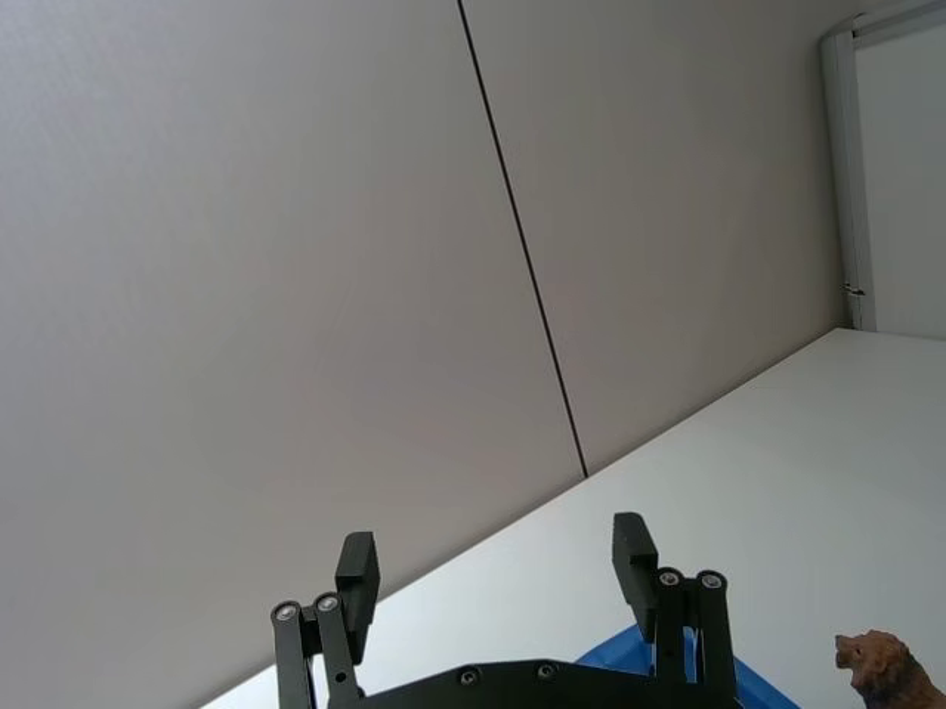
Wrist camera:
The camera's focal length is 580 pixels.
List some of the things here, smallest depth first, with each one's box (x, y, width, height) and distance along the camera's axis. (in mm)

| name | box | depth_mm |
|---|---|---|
| blue plastic tray | [578, 626, 222, 83] | 315 |
| white board | [856, 24, 90, 314] | 598 |

